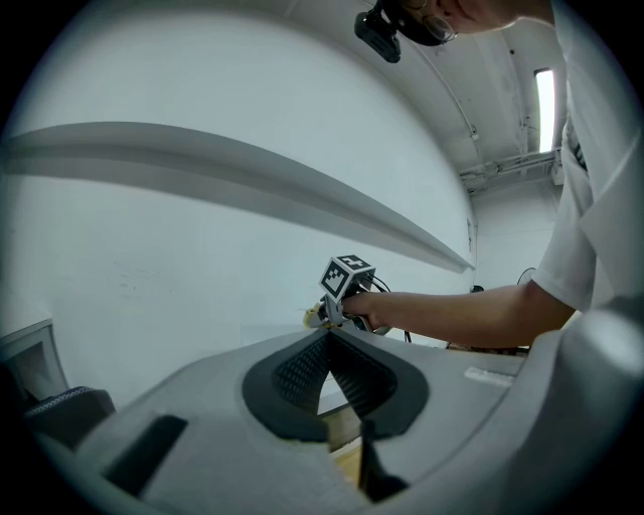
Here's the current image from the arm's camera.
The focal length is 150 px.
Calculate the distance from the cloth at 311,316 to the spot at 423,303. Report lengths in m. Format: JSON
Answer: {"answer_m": 0.235}
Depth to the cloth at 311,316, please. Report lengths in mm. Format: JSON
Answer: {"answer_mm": 335}
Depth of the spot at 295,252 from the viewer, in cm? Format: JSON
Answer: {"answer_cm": 60.0}
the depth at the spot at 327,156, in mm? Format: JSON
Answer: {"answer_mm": 505}
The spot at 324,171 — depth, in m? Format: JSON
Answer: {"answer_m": 0.495}
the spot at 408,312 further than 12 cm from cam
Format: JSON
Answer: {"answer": true}
